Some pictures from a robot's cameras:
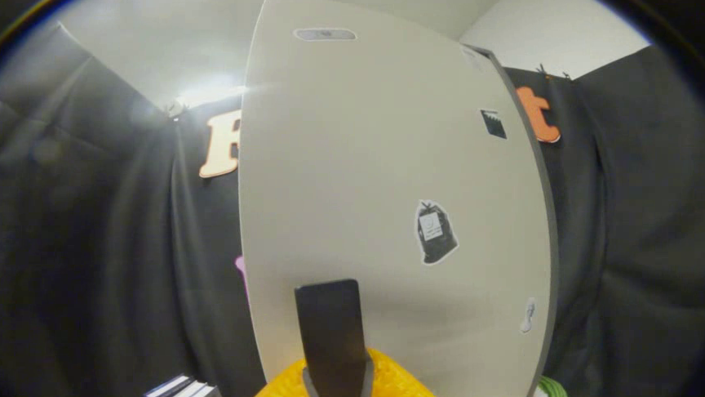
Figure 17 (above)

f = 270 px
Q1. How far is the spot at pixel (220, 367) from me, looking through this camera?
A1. 609 mm

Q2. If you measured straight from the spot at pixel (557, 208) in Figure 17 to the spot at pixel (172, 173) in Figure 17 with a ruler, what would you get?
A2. 1272 mm

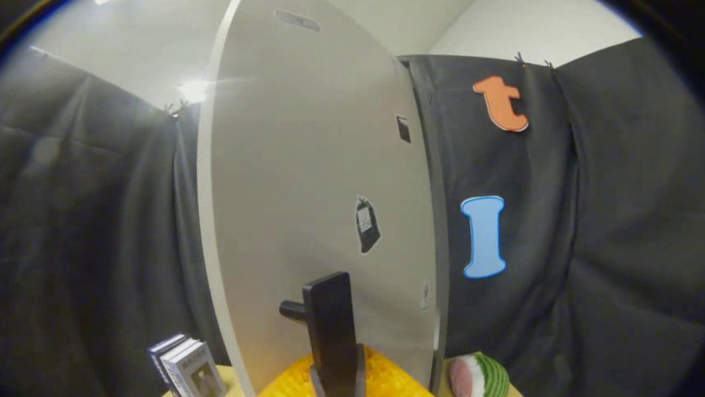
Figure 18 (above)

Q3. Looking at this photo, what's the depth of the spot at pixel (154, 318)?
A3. 649 mm

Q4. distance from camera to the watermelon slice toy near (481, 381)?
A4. 421 mm

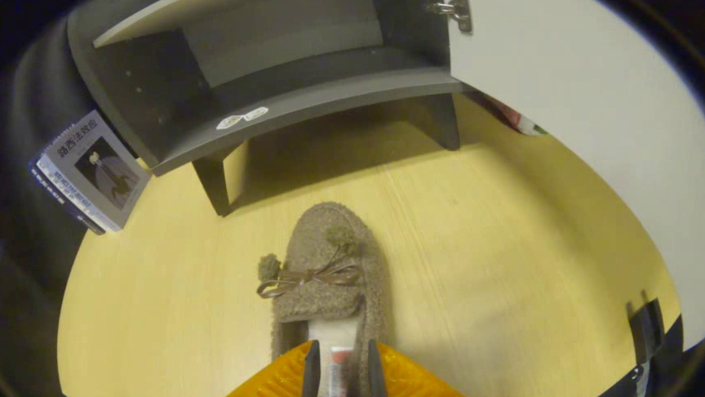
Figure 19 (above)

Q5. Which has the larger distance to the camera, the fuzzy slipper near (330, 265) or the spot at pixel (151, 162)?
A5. the spot at pixel (151, 162)

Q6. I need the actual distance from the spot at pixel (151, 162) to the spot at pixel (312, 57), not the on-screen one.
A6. 377 mm

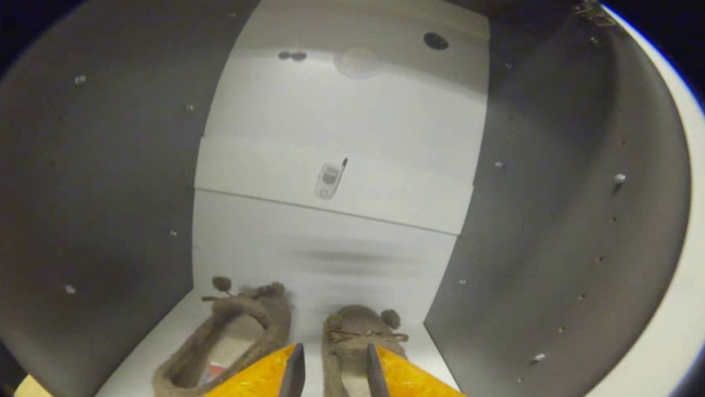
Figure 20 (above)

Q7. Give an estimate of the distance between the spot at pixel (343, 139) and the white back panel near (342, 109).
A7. 42 mm

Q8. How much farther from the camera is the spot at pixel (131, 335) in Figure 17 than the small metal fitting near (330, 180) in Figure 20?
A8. 134 mm

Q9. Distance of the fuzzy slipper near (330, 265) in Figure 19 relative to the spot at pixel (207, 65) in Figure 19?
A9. 511 mm

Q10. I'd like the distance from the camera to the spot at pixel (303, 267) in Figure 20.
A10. 315 mm

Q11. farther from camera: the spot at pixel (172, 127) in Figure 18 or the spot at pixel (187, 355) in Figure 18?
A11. the spot at pixel (172, 127) in Figure 18

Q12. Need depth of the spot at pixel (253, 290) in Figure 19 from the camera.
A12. 245 mm

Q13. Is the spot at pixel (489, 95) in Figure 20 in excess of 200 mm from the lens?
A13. yes

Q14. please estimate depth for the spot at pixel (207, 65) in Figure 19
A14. 411 mm

